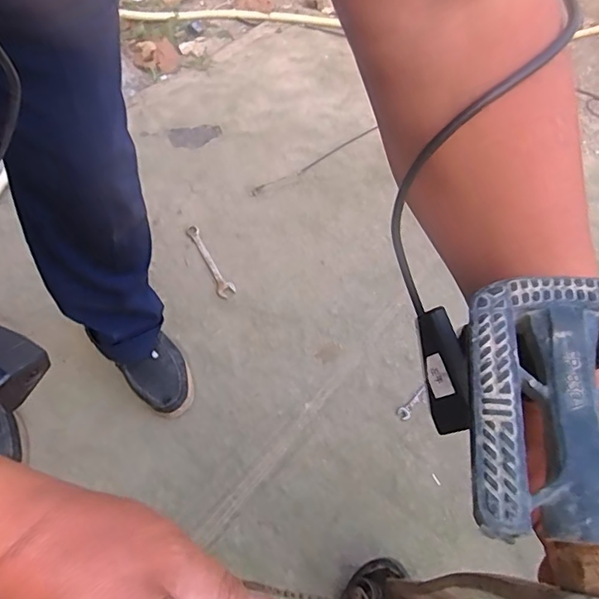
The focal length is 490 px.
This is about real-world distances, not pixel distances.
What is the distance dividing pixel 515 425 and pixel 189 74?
1411mm

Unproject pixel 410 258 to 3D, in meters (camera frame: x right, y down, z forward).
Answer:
(0.239, -0.088, 1.063)

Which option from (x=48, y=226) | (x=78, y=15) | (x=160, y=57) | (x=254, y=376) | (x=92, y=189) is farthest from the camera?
(x=160, y=57)

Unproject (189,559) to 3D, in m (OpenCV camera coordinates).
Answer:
(-0.050, 0.118, 0.225)

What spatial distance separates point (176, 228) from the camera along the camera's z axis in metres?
1.07

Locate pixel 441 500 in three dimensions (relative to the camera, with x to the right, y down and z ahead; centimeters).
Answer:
(23.0, 32.5, 80.0)

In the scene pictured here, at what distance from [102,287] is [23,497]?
55.3 cm

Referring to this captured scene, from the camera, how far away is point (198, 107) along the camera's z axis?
4.184ft

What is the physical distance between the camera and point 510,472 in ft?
0.54

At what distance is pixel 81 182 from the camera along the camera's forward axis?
52.8 cm

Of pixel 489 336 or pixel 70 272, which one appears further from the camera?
pixel 70 272

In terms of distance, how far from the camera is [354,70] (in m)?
1.32

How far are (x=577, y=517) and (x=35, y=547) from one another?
0.667 ft

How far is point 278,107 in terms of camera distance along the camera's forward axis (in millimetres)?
1296

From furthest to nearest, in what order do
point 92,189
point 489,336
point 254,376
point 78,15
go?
point 254,376, point 92,189, point 78,15, point 489,336

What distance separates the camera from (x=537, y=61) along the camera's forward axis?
224 millimetres

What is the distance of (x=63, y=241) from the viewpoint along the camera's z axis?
63.0 centimetres

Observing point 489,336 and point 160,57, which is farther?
point 160,57

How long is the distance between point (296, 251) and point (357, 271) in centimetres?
13.7

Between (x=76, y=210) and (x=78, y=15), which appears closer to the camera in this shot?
(x=78, y=15)

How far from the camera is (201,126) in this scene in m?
1.24

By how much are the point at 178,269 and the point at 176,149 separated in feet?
1.13
